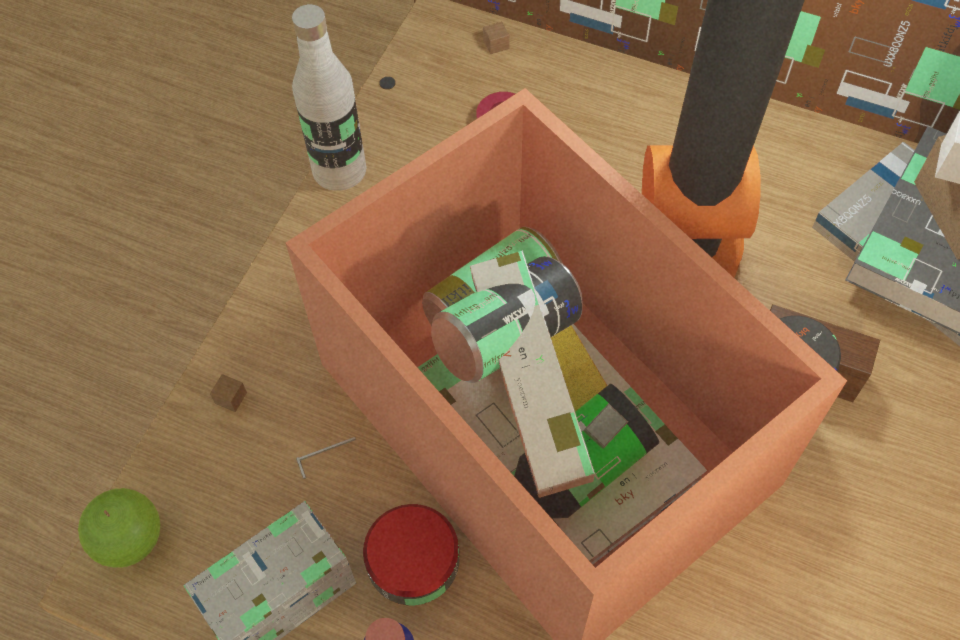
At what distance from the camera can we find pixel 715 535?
3.199 feet

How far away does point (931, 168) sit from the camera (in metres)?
1.094

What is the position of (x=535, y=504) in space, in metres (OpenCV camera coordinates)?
(0.040, 0.134, 0.803)

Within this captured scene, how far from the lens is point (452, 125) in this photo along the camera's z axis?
1.258m

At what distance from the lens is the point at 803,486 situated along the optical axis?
103.9 centimetres

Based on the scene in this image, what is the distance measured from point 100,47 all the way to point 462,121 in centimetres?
156.4

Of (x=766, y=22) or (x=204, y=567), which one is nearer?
(x=766, y=22)

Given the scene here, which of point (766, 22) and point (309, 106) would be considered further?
point (309, 106)

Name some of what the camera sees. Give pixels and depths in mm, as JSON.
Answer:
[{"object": "block", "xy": [228, 393], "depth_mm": 1070}]

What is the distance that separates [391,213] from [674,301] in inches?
10.21

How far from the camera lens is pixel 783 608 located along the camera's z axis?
98.3 centimetres

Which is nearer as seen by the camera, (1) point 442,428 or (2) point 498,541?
(1) point 442,428

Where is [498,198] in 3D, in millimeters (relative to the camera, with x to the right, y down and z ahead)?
(18, -118, 1081)

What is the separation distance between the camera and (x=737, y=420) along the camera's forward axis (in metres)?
1.007

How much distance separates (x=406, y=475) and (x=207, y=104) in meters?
1.603

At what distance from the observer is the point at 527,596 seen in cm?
95.5

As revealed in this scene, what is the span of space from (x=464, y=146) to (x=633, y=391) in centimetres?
28.6

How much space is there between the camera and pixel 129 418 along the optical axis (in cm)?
206.2
